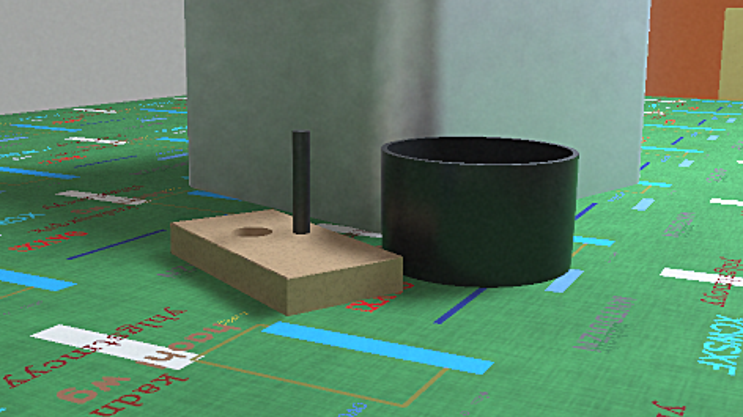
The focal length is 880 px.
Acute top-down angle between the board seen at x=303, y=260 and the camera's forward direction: 35 degrees
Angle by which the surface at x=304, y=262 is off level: 0 degrees
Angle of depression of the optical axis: 12 degrees
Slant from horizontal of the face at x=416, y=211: 89 degrees
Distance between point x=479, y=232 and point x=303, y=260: 73 mm
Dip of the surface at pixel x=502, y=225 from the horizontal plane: 89 degrees
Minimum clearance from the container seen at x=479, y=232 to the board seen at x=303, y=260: 13 mm
